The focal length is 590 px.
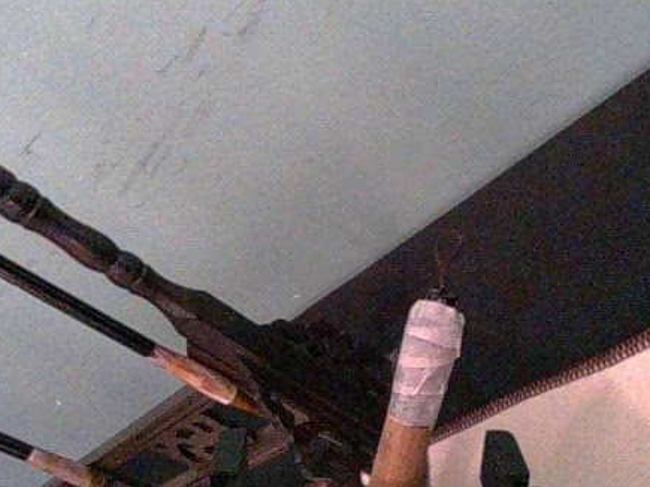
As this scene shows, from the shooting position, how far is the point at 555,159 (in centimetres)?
32.1

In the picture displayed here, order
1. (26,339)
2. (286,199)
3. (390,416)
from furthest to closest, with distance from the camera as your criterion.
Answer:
1. (26,339)
2. (286,199)
3. (390,416)

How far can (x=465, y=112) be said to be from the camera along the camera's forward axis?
1.101 ft

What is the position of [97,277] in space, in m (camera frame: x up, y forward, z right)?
(-0.026, 0.452, -0.173)

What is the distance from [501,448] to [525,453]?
0.092 m

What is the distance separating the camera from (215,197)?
0.391 m

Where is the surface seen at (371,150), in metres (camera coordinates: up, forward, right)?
(0.056, 0.357, 0.028)

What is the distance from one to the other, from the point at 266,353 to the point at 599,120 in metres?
0.216

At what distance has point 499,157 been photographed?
1.155 ft

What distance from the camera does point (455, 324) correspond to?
149 millimetres

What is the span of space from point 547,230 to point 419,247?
0.323 feet

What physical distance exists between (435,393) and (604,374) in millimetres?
108

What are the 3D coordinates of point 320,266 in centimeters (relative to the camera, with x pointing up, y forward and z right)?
(-1.7, 42.4, -0.3)

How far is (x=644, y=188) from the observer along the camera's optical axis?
0.262 metres

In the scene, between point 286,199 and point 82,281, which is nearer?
point 286,199

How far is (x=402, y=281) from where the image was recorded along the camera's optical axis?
372mm

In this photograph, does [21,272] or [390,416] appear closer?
[390,416]

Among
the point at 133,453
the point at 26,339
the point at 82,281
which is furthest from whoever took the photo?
the point at 26,339

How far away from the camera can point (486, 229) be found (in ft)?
1.093

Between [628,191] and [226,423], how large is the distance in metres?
0.215

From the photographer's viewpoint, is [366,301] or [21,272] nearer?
[21,272]

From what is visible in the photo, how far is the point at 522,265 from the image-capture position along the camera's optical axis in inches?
11.69

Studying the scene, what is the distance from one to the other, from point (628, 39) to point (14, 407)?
2.004 feet
